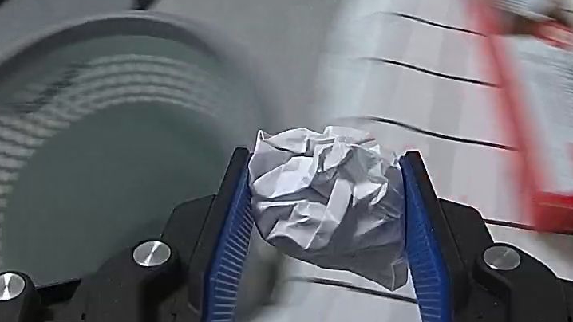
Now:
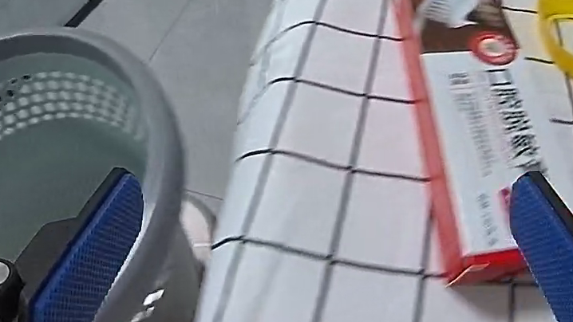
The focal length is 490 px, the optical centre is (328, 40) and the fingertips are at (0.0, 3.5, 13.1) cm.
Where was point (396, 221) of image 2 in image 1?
[485, 181]
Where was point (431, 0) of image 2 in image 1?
out of view
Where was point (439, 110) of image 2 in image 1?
[522, 84]
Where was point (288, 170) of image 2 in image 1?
[388, 135]
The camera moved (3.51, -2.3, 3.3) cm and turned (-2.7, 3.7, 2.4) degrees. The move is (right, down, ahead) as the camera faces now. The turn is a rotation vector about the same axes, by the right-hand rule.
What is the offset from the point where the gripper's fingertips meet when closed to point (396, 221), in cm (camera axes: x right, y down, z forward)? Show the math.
Match in image 1: (485, 181)
Lens distortion: large, but it has little effect on this depth
With the camera's turn undone = (485, 181) rotated by (2.7, -3.7, -2.4) degrees = (454, 148)
Shift in y = 148 - 221 = -73 px
Pixels from centre = 148 - 40 = 108 px
Depth = (focal length * move down - pixels from centre * move ahead) / shift = (490 * (-2.3) - 108 * 3.3) / (-73) = (-1127 - 356.4) / (-73) = -1483.4 / (-73) = 20.3 cm
Right of the camera ≈ 3.0 cm
Down from the camera ≈ 8.0 cm
From the fingertips = (right, down, depth) - fingertips = (3.0, 8.0, 20.3) - (0.0, 3.5, 13.1) = (3.0, 4.5, 7.2) cm
Between the fingers? no
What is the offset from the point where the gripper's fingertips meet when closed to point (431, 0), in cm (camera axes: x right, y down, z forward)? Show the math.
Match in image 1: out of view, so can't triangulate
Estimated depth ≈ 25.9 cm
Right of the camera = (x - centre x) * depth / focal length = (431 - 328) * 25.9 / 490 = 5.4 cm
Down from the camera = (y - centre y) * depth / focal length = (0 - 40) * 25.9 / 490 = -2.1 cm
From the fingertips = (right, down, depth) - fingertips = (5.4, -2.1, 25.9) - (0.0, 3.5, 13.1) = (5.4, -5.6, 12.8) cm
Between the fingers? no
